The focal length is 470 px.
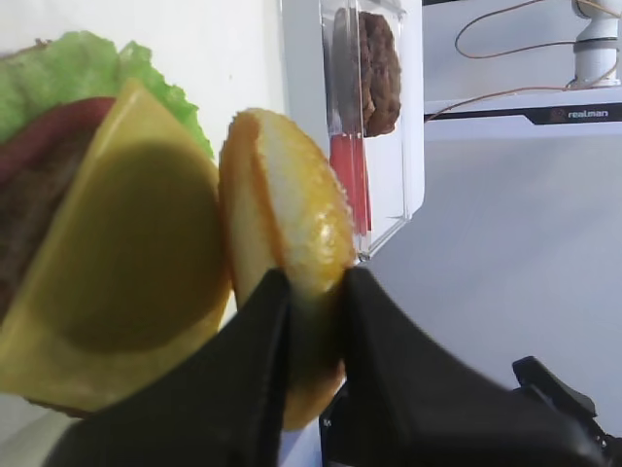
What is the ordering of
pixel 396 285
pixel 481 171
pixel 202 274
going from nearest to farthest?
1. pixel 202 274
2. pixel 481 171
3. pixel 396 285

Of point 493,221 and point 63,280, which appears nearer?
point 63,280

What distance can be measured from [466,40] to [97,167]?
63.48 inches

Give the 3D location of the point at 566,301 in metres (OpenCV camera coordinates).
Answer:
(0.947, 0.333, 1.793)

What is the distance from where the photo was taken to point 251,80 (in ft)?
0.956

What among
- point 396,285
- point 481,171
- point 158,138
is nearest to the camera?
point 158,138

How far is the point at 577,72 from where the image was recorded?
1123mm

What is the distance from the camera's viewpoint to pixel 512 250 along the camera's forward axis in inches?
72.26

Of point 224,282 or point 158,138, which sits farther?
point 224,282

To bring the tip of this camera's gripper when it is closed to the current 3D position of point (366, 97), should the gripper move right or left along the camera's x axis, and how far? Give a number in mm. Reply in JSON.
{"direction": "right", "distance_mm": 38}

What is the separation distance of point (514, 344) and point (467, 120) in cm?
111.3

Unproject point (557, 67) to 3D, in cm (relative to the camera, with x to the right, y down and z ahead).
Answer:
(74.3, -43.7, 145.9)

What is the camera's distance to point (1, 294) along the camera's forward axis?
0.382ft

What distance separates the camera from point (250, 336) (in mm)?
84

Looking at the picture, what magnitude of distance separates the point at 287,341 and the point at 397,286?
2.023m

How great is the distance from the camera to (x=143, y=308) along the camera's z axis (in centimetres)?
15.2

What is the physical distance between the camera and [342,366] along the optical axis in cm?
11.7

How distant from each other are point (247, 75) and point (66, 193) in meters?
0.181

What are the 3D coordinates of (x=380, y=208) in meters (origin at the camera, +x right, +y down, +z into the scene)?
(0.062, -0.003, 0.435)

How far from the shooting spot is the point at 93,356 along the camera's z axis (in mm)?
137

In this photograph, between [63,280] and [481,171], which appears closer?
[63,280]

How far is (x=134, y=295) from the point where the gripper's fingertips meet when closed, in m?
0.062

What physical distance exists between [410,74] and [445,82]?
1.041 metres

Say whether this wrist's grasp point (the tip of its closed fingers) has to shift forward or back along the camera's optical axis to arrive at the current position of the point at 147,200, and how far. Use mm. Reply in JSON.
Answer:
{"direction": "forward", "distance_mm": 29}

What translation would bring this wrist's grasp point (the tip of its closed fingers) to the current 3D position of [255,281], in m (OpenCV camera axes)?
(-0.016, -0.010, 0.002)

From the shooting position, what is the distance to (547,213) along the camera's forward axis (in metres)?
1.759

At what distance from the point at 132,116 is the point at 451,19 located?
5.394 ft
